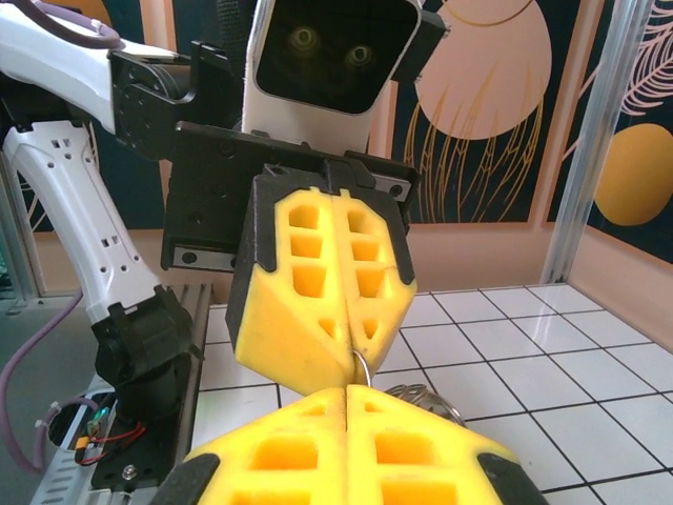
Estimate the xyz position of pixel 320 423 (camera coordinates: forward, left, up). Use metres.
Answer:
(0.073, 0.003, -0.029)

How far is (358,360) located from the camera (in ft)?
0.35

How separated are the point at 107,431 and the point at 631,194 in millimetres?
881

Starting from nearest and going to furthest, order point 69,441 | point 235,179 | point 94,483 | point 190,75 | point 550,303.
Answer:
point 235,179, point 190,75, point 94,483, point 69,441, point 550,303

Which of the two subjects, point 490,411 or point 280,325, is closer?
point 280,325

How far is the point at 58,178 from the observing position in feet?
1.25

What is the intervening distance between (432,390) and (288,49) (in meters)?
0.49

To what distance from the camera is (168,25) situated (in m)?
0.60

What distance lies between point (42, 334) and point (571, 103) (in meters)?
0.88

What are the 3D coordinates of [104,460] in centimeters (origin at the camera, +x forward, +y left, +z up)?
(41.1, 23.1, -20.3)

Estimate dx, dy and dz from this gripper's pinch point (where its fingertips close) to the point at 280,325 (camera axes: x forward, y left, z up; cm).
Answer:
(1.7, 1.7, 1.6)

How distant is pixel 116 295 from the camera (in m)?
0.40

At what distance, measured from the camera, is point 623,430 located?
48.9cm

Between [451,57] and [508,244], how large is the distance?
389mm

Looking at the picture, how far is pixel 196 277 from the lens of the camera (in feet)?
2.51

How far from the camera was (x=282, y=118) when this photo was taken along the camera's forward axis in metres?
0.15

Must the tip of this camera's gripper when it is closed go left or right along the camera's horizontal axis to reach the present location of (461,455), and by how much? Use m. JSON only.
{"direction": "right", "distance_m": 0.017}

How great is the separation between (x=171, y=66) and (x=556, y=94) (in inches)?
28.86

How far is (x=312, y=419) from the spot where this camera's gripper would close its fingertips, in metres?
0.02

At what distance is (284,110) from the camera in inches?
5.94

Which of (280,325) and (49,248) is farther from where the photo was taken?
(49,248)

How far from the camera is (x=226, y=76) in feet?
0.77

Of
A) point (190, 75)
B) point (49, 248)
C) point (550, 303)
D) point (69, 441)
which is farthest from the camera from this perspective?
point (550, 303)

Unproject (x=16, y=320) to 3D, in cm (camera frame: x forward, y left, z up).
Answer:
(63.6, 49.5, -9.8)

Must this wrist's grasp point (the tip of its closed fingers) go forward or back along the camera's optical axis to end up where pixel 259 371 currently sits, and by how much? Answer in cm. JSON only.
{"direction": "forward", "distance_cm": 2.6}

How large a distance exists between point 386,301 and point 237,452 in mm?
65

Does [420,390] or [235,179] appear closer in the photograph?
[235,179]
